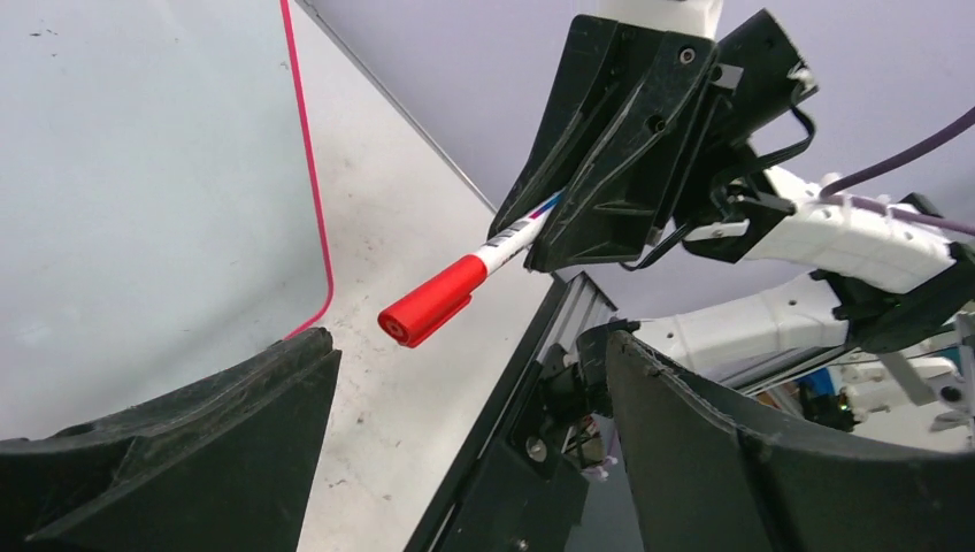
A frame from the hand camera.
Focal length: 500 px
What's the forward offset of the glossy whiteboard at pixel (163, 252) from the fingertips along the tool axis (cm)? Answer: 10.6
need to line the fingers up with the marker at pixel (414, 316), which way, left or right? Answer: left
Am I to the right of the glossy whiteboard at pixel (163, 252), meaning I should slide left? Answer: yes
